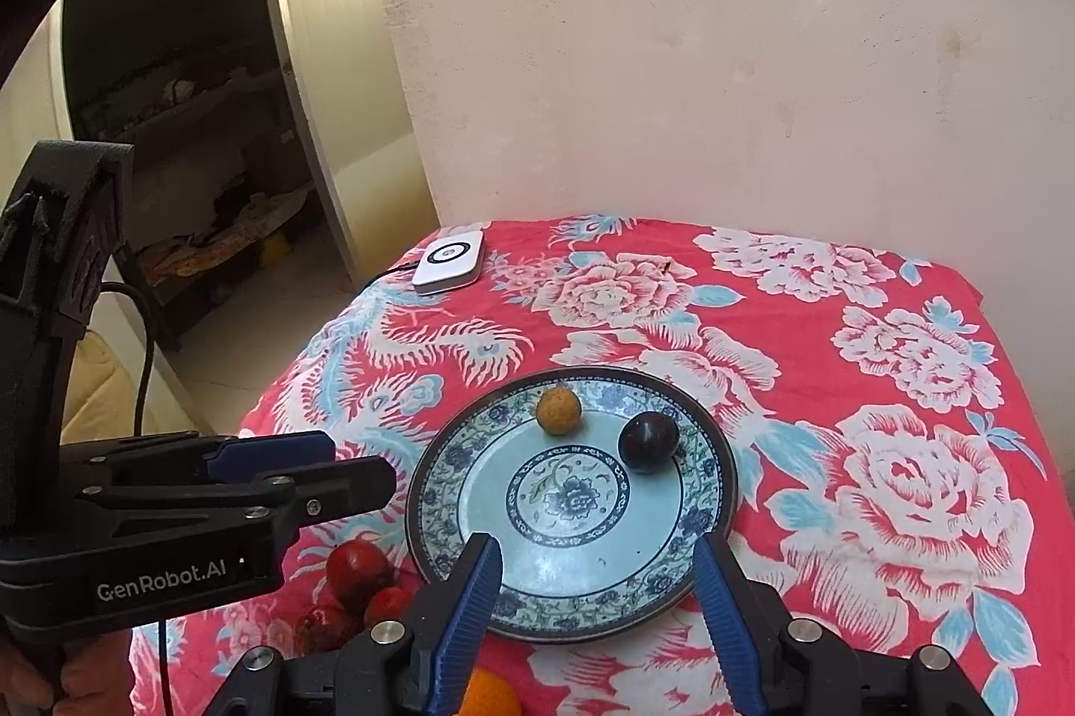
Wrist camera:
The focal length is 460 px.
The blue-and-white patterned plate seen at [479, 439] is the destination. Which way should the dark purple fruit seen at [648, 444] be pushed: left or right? left
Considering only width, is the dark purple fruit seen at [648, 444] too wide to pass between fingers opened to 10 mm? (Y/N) Y
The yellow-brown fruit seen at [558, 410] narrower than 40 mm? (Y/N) Y
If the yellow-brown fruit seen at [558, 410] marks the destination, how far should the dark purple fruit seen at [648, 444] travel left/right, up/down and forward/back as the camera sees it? 41 mm left, 15 mm up and 25 mm forward
